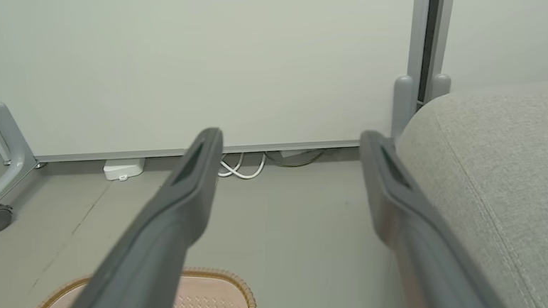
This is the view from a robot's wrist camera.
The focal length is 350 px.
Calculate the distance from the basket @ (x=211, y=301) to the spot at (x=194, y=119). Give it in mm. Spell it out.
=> Four hundred thirty-nine millimetres
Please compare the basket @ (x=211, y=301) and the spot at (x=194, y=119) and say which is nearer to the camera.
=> The basket @ (x=211, y=301)
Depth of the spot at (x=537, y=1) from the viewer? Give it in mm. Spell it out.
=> Six hundred one millimetres
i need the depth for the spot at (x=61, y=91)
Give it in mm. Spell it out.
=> Seven hundred ninety-nine millimetres
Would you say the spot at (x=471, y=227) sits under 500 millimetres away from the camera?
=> Yes
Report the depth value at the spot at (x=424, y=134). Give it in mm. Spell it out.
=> Four hundred eighteen millimetres
